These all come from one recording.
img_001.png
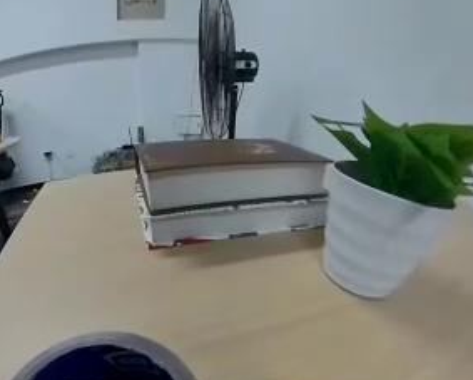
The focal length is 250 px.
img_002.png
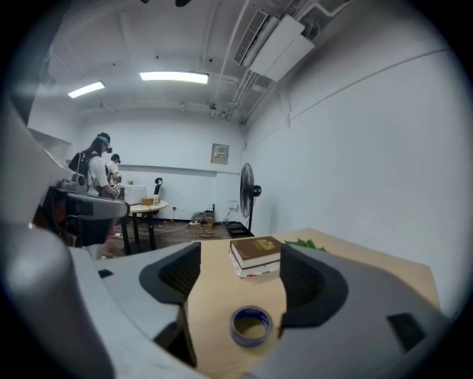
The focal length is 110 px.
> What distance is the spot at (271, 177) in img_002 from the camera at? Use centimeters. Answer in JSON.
{"value_cm": 178.5}
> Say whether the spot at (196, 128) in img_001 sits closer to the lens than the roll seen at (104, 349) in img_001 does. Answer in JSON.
{"value": false}
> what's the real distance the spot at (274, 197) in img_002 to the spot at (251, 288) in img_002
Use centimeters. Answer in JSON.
{"value_cm": 150.3}
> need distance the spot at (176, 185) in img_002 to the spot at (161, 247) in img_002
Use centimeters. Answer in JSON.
{"value_cm": 158.5}
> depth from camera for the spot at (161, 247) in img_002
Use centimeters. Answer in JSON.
{"value_cm": 150.2}
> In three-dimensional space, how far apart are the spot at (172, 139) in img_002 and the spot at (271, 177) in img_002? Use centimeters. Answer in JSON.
{"value_cm": 256.1}
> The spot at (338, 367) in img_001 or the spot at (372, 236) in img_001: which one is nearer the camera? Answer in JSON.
{"value": "spot at (338, 367) in img_001"}
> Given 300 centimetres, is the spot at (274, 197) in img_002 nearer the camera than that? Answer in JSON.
{"value": true}
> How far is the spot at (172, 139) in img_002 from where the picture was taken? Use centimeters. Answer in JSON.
{"value_cm": 243.2}
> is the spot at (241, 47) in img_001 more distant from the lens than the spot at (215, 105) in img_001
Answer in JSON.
{"value": true}
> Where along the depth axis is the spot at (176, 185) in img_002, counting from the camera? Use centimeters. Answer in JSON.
{"value_cm": 264.3}
